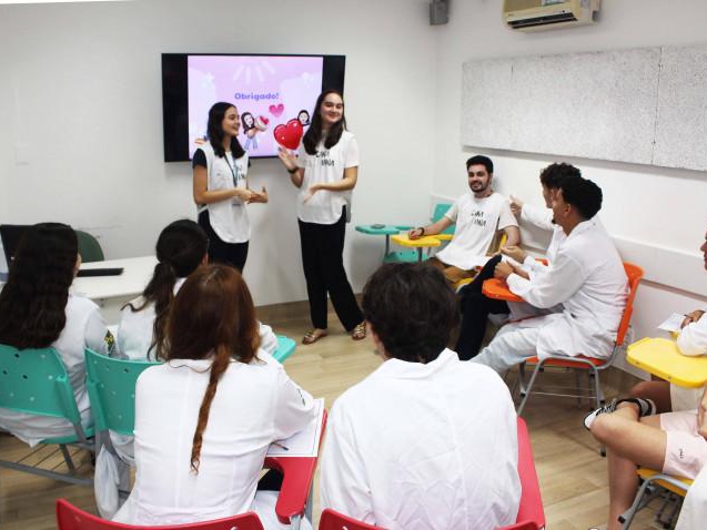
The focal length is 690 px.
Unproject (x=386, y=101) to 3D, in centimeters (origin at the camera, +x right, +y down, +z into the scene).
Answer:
(26, -125, 529)

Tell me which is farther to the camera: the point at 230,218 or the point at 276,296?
the point at 276,296

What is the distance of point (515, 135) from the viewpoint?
461 cm

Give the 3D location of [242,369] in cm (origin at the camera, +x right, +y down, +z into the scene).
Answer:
(-28, 26, 175)

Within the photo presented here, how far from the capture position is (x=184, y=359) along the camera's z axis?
175cm

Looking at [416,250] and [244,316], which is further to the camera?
[416,250]

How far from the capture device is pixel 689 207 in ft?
11.6

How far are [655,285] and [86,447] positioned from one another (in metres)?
2.93

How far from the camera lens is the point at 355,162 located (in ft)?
15.2

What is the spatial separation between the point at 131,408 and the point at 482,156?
3.11 metres

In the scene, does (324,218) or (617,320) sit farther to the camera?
(324,218)

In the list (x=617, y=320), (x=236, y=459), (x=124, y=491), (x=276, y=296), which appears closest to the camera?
(x=236, y=459)

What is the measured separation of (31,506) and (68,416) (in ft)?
2.46

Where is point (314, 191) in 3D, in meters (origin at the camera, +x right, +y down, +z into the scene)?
(-0.26, -0.49, 4.60)

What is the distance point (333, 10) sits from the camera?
16.3ft

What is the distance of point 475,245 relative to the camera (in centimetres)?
464

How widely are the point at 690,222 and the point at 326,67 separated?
2.63m

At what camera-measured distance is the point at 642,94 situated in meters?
3.70

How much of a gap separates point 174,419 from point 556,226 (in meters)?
2.99

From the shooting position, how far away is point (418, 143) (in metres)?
5.51

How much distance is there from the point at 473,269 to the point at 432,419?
3.12 meters

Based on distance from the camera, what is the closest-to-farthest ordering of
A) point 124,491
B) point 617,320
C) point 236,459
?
point 236,459, point 124,491, point 617,320

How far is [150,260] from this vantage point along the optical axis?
13.0 feet
